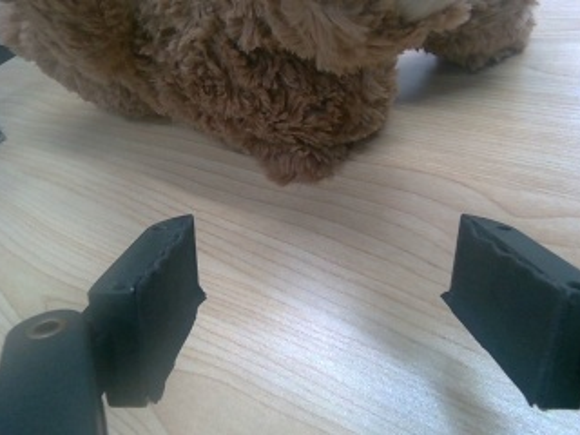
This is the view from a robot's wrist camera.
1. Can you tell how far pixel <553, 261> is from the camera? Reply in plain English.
About 7.3 centimetres from the camera.
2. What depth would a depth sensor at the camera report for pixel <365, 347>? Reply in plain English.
Pixel <365, 347> sits about 13.5 centimetres away.
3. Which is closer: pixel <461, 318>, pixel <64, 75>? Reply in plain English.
Should be pixel <461, 318>.
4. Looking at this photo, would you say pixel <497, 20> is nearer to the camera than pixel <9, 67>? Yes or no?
yes
